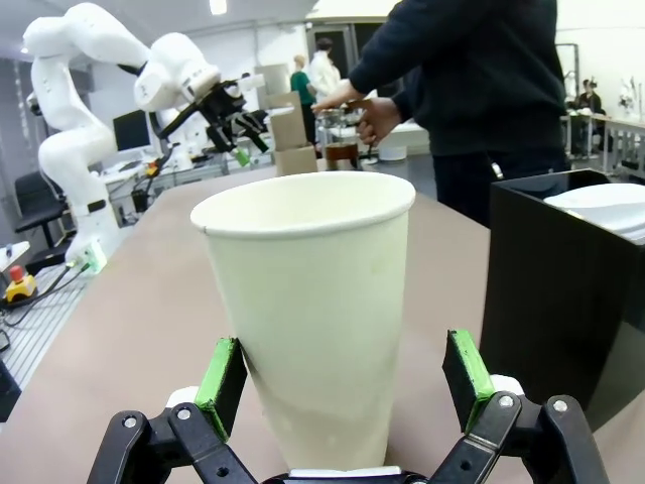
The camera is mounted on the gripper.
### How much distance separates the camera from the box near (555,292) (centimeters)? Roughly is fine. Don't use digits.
Seventeen centimetres

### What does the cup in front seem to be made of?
It seems to be made of paper.

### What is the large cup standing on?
The large cup is standing on the brownish table.

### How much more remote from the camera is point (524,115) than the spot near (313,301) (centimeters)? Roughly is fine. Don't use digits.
Forty-three centimetres

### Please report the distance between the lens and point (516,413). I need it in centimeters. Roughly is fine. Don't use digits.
Eight centimetres

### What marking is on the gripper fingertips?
Bright green strips

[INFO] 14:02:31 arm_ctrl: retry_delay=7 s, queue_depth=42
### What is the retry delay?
7 s

